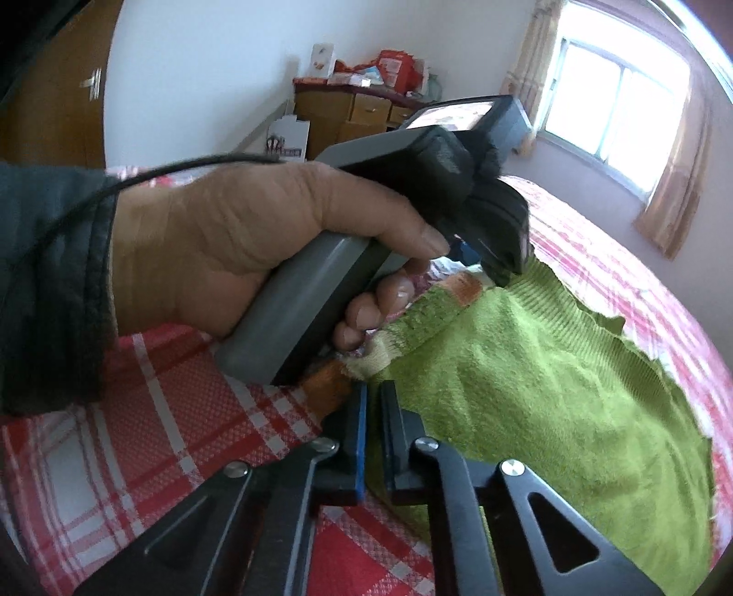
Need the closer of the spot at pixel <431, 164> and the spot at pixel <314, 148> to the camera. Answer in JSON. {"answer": "spot at pixel <431, 164>"}
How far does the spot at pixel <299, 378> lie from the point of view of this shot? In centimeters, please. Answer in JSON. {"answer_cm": 12.9}
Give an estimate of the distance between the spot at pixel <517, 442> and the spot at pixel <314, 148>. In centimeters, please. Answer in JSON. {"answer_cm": 173.5}
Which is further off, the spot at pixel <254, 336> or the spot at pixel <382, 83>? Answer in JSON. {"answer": "spot at pixel <382, 83>"}
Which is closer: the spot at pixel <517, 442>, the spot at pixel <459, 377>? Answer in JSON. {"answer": "spot at pixel <517, 442>"}
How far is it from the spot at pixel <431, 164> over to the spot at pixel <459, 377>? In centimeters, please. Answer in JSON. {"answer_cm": 10.1}
